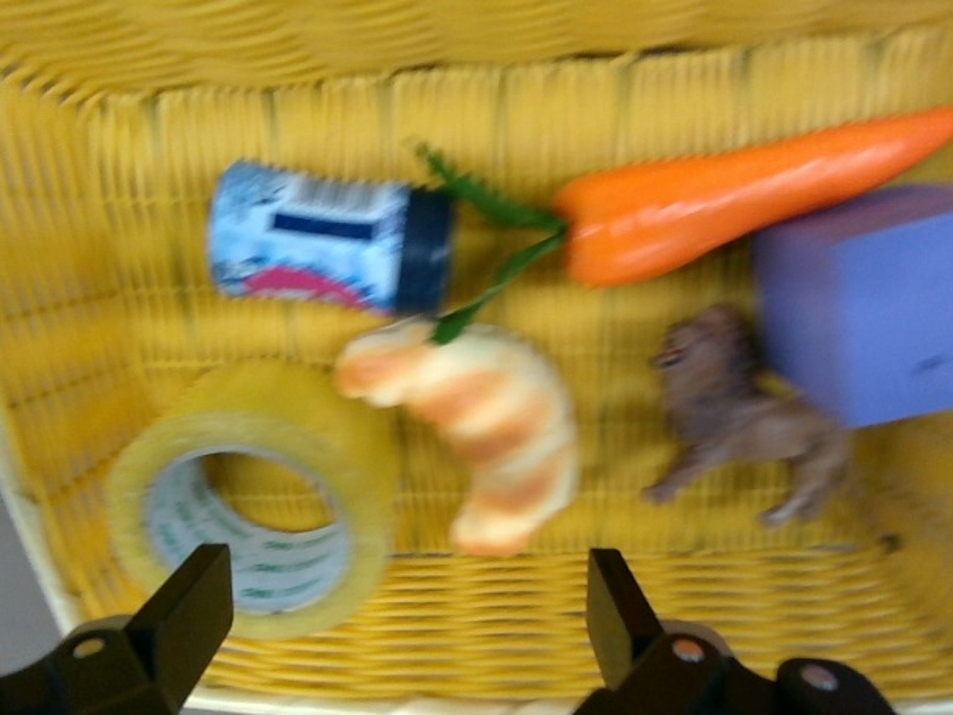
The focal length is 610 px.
Which way should the tape slide to get closer to the centre of the photo, right or left?
right
If the wrist camera were remounted upside down, on which side of the gripper would the tape show up in its photos, right or left?
right
If you faced the camera, which of your ears, left or right, would be nearer to the basket at 108,94?
right
